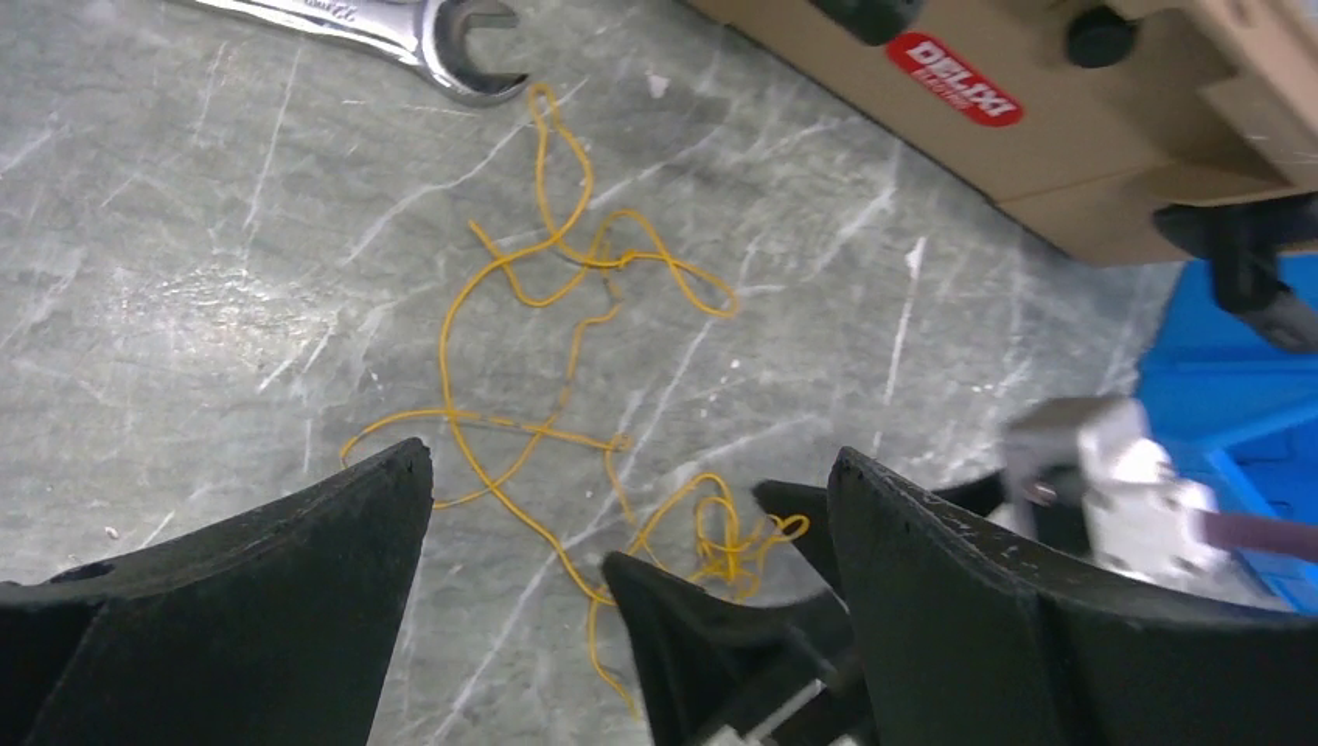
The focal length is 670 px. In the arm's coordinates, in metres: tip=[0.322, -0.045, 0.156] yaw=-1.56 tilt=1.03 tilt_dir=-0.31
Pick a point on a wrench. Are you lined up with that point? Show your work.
Wrench: pixel (414, 31)
Going straight down, the gripper lands at: (481, 438)
Error right in the image ≈ -0.033 m
Error up in the image ≈ 0.158 m
Image right, in the arm's axes = (cos(yaw), sin(yaw)) = (cos(-1.56), sin(-1.56)) = (0.011, -1.000)
Image up, in the arm's axes = (-sin(yaw), cos(yaw)) = (1.000, 0.011)
Move = error right * image right + error up * image up = -0.033 * (0.011, -1.000) + 0.158 * (1.000, 0.011) = (0.158, 0.035) m
Goal = tip + move = (0.322, -0.045) + (0.158, 0.035) = (0.480, -0.010) m
Distance to move = sqrt(0.158^2 + 0.035^2) = 0.162 m
Lined up (within 0.02 m)? 0.162 >= 0.02, so no
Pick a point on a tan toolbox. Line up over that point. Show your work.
Tan toolbox: pixel (1096, 143)
Going straight down, the gripper lands at: (481, 438)
Error right in the image ≈ 0.261 m
Error up in the image ≈ 0.140 m
Image right, in the arm's axes = (cos(yaw), sin(yaw)) = (cos(-1.56), sin(-1.56)) = (0.011, -1.000)
Image up, in the arm's axes = (-sin(yaw), cos(yaw)) = (1.000, 0.011)
Move = error right * image right + error up * image up = 0.261 * (0.011, -1.000) + 0.140 * (1.000, 0.011) = (0.143, -0.259) m
Goal = tip + move = (0.322, -0.045) + (0.143, -0.259) = (0.465, -0.304) m
Distance to move = sqrt(0.143^2 + (-0.259)^2) = 0.296 m
Lined up to begin with (within 0.02 m)? 0.296 >= 0.02, so no
